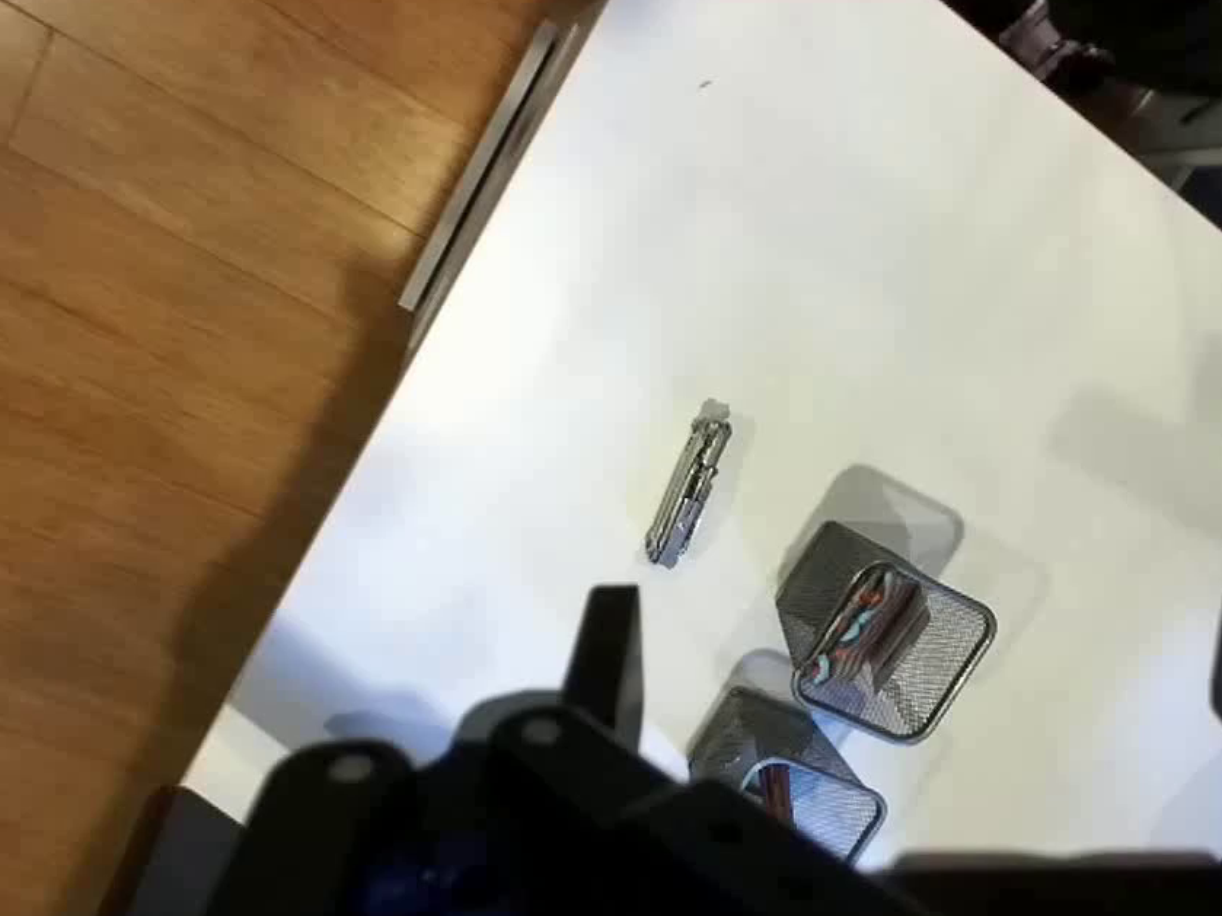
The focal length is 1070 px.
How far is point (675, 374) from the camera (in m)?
0.633
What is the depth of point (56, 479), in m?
1.306
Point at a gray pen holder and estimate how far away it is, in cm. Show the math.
Location: (761, 734)
Endpoints: (708, 722), (883, 818)
Size in pixels = √((883 − 708)² + (818 − 722)²) = 200 px
Real size ≈ 13.4 cm
Depth = focal length × real size / size in pixels = 1070 × 13.4 / 200 = 71.7 cm
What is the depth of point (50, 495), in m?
1.311
